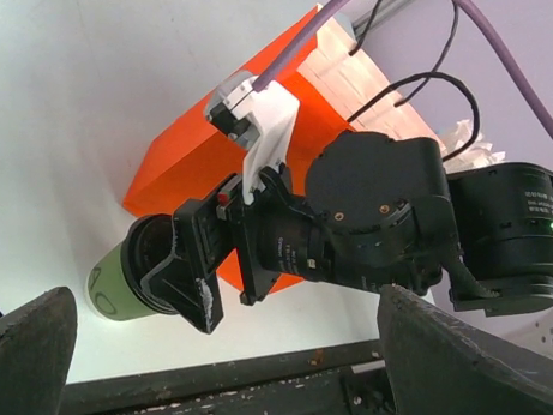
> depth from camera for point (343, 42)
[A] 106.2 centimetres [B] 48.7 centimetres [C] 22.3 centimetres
B
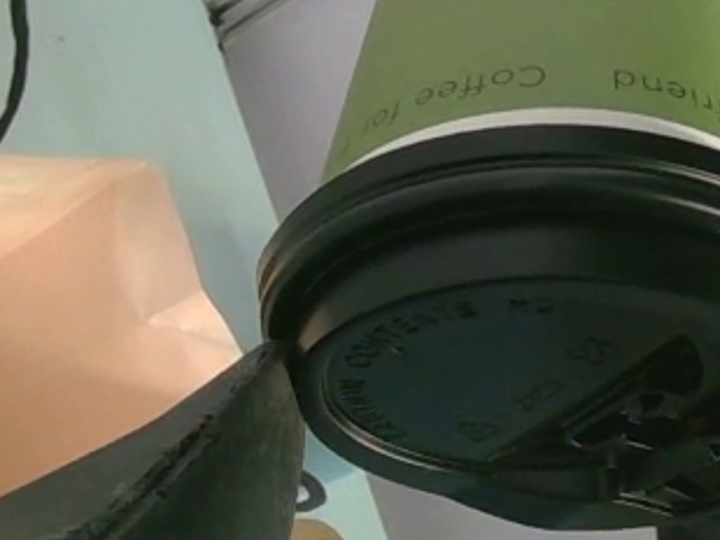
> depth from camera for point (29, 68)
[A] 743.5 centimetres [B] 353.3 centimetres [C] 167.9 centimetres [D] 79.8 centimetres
D
